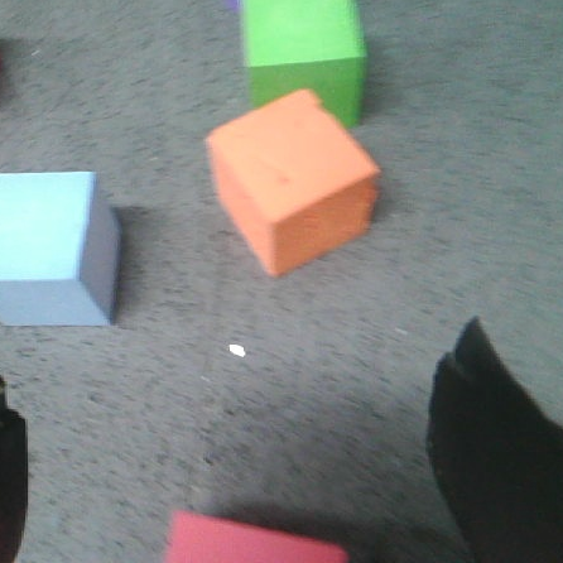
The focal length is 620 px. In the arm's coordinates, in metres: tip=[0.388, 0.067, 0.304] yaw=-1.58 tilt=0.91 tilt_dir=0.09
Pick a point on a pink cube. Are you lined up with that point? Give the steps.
Pink cube: pixel (201, 538)
Going straight down, the gripper lands at: (279, 537)
Offset right in the image ≈ -0.025 m
Offset up in the image ≈ -0.006 m
Image right, in the arm's axes = (cos(yaw), sin(yaw)) = (cos(-1.58), sin(-1.58)) = (-0.009, -1.000)
Image up, in the arm's axes = (-sin(yaw), cos(yaw)) = (1.000, -0.009)
Move = offset right × image right + offset up × image up = -0.025 × (-0.009, -1.000) + (-0.006) × (1.000, -0.009) = (-0.006, 0.025) m
Target = tip + move = (0.388, 0.067) + (-0.006, 0.025) = (0.382, 0.092) m
Length of the move = √((-0.006)² + 0.025²) = 0.026 m
Lined up (within 0.02 m)? 0.026 ≥ 0.02, so no
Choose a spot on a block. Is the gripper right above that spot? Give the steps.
Block: pixel (38, 260)
Going straight down, the gripper lands at: (279, 537)
Offset right in the image ≈ -0.102 m
Offset up in the image ≈ 0.114 m
Image right, in the arm's axes = (cos(yaw), sin(yaw)) = (cos(-1.58), sin(-1.58)) = (-0.009, -1.000)
Image up, in the arm's axes = (-sin(yaw), cos(yaw)) = (1.000, -0.009)
Move = offset right × image right + offset up × image up = -0.102 × (-0.009, -1.000) + 0.114 × (1.000, -0.009) = (0.115, 0.101) m
Target = tip + move = (0.388, 0.067) + (0.115, 0.101) = (0.503, 0.168) m
Length of the move = √(0.115² + 0.101²) = 0.153 m
Lined up (within 0.02 m)? 0.153 ≥ 0.02, so no
